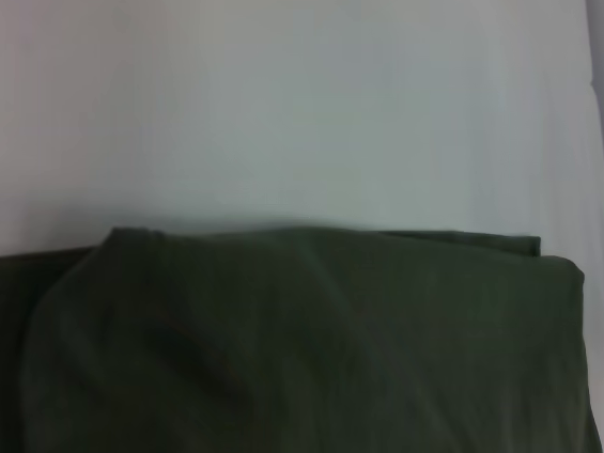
**Question:** Estimate, in the real 3D scene, the distance from the point at [342, 169] to the point at [170, 168]. Reply in plain English.
**Answer:** Best guess: 122 mm.

**Question:** What distance separates the point at [477, 321] from the point at [349, 378]? Reply in plain English.
**Answer:** It's about 173 mm.

**Question:** The point at [259, 436] or the point at [24, 448]: which one is farther away from the camera? Reply in plain English.
**Answer:** Looks like the point at [259, 436].

**Question:** distance from camera to the point at [349, 378]? Reply in plain English.
**Answer:** I'd estimate 304 mm.

**Question:** Can you see whether the point at [170, 168] or the point at [528, 233] is farther from the camera? Reply in plain English.
**Answer:** The point at [528, 233], by depth.

**Question:** Depth estimate for the point at [477, 321], please. Reply in plain English.
**Answer:** Roughly 447 mm from the viewpoint.

**Question:** From the camera, how far is the point at [342, 169]? Reply in plain English.
**Answer:** 348 mm, roughly.

